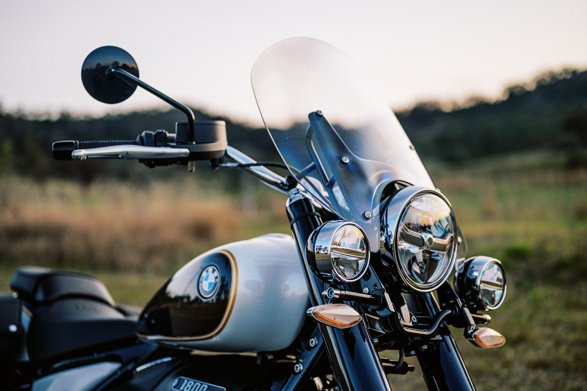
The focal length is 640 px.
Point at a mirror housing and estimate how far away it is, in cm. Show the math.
Location: (108, 81)
Opposite edges: (103, 46), (113, 103)
Size in the image = √((113 - 103)² + (103 - 46)²) = 58 px
Actual size ≈ 11.2 cm
Depth = focal length · actual size / size in the image = 640 · 11.2 / 58 = 123.6 cm
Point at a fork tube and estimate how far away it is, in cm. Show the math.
Location: (443, 360)
Opposite edges: (426, 295), (450, 390)
Size in the image = √((450 - 426)² + (390 - 295)²) = 98 px
Actual size ≈ 17.8 cm
Depth = focal length · actual size / size in the image = 640 · 17.8 / 98 = 116.2 cm
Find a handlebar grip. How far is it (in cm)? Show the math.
Location: (74, 145)
Opposite edges: (52, 151), (135, 139)
Size in the image = √((135 - 52)² + (151 - 139)²) = 84 px
Actual size ≈ 15.6 cm
Depth = focal length · actual size / size in the image = 640 · 15.6 / 84 = 118.9 cm
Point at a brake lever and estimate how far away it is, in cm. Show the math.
Location: (130, 152)
Opposite edges: (71, 153), (189, 152)
Size in the image = √((189 - 71)² + (153 - 152)²) = 118 px
Actual size ≈ 21.8 cm
Depth = focal length · actual size / size in the image = 640 · 21.8 / 118 = 118.2 cm
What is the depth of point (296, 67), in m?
1.330
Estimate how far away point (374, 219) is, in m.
1.139
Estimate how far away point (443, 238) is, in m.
1.159
